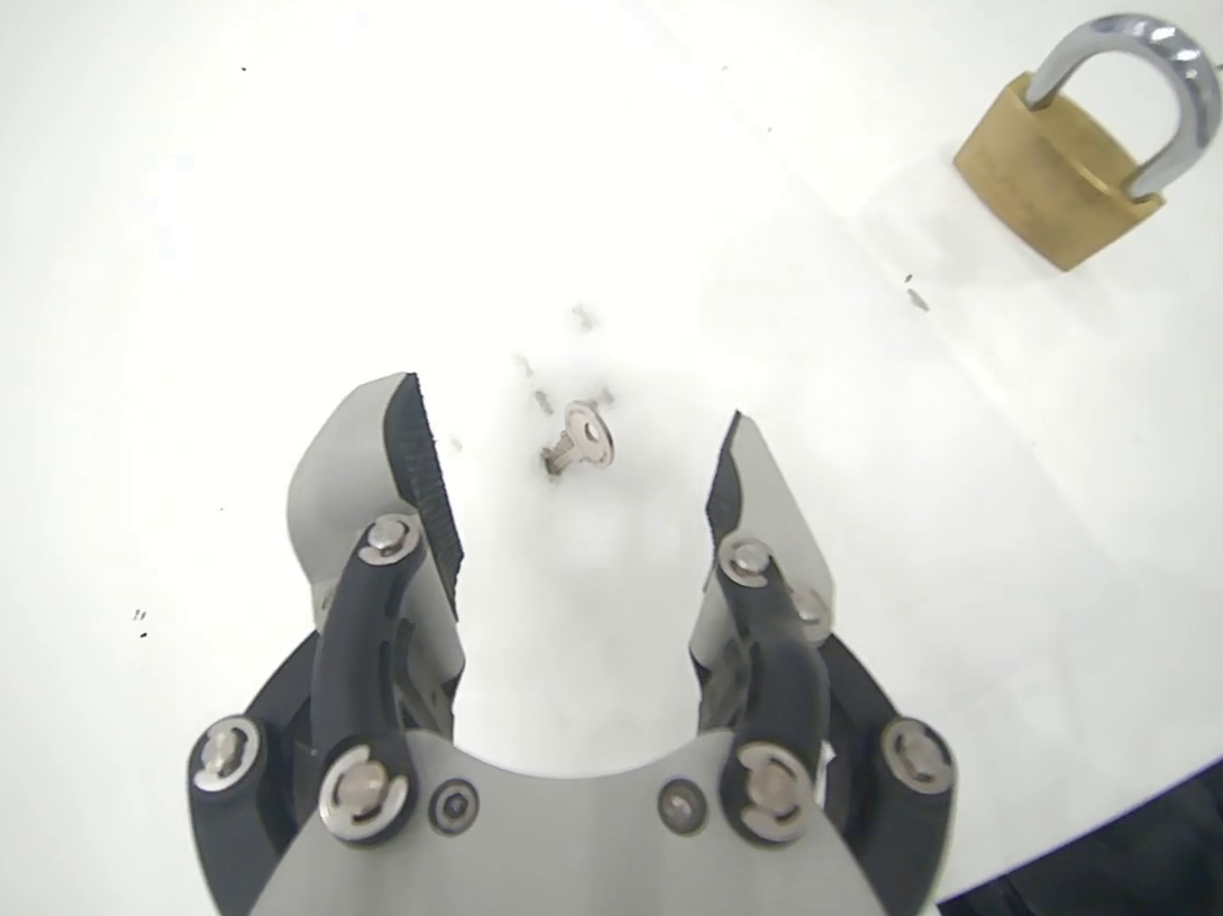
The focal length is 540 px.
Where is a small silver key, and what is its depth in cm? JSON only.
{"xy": [581, 437], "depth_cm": 16.5}
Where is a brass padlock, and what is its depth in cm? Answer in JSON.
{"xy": [1076, 167], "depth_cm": 12.5}
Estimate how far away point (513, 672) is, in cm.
16.4
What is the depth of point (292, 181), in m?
0.205
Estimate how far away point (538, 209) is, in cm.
18.0
